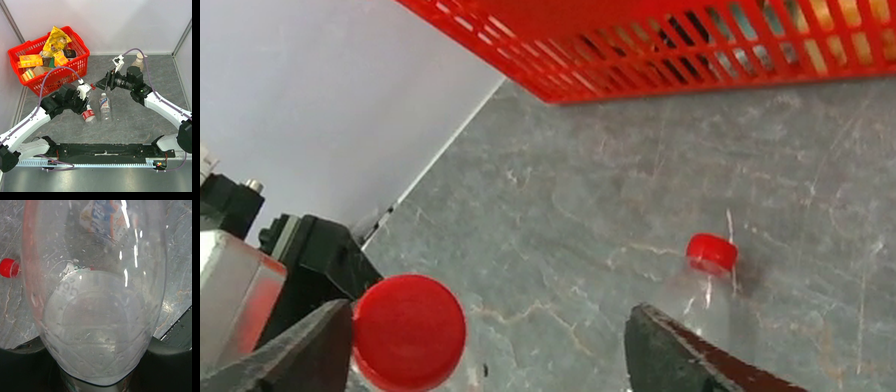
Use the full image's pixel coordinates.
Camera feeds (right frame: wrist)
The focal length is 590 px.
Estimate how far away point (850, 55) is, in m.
0.37
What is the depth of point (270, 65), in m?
0.65
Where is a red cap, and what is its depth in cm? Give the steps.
Location: (709, 252)
Edge pixels: (686, 245), (736, 261)
Apparent size = √((736 - 686)² + (261 - 245)²) = 52 px
Physical size ≈ 3.3 cm
Distance from the camera = focal length · physical size / apparent size = 590 · 3.3 / 52 = 37.4 cm
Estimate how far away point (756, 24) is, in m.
0.37
